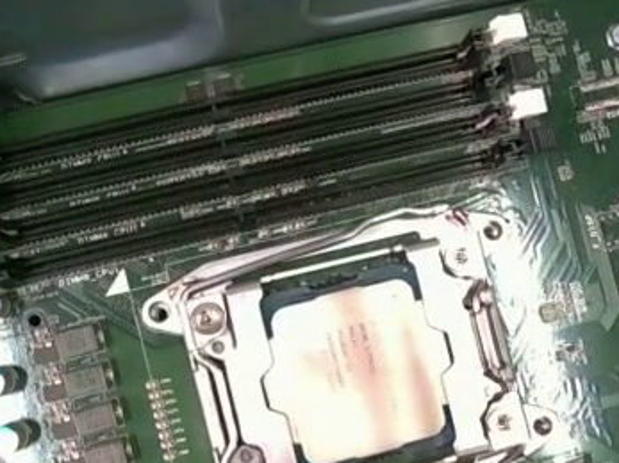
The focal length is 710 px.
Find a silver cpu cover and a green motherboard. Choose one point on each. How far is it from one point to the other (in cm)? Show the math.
Silver cpu cover: at (371, 364), depth ~ 18.6 cm
Green motherboard: at (482, 234), depth ~ 19.7 cm
Difference in the image plane ~ 4.7 cm
Depth difference = 19.7 - 18.6 = 1.1 cm
Distance = sqrt(difference in the image plane**2 + depth difference**2) = sqrt(4.7**2 + 1.1**2) = 4.8 cm
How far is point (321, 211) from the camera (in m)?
0.192
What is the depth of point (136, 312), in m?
0.189
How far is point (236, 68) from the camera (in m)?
0.194
